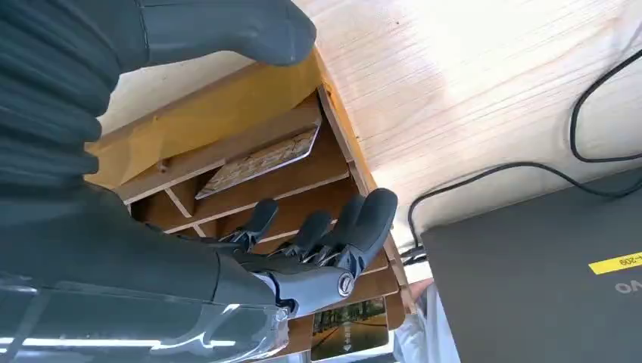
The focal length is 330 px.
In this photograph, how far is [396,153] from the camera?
297 mm

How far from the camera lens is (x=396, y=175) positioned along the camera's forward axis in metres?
0.323

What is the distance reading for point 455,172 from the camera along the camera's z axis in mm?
329

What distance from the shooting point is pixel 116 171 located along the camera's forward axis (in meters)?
0.215

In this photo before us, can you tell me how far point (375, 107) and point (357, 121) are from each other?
0.018 metres

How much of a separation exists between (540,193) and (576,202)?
0.114 ft

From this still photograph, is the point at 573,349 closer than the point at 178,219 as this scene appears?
No

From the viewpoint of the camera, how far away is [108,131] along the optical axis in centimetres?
24.0

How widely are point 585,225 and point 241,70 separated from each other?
1.189 ft

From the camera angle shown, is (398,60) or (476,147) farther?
(476,147)

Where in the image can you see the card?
(261, 162)

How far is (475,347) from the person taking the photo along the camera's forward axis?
0.299 meters

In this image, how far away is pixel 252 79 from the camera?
0.198 metres

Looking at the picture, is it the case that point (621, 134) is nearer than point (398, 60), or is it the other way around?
point (398, 60)

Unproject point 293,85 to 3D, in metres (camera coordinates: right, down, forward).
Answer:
(-0.015, -0.055, 0.180)

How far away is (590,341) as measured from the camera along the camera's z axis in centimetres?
26.4

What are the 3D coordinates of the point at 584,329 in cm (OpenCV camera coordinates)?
(22.0, 12.2, 27.1)

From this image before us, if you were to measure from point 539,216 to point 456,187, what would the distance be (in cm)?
10.8
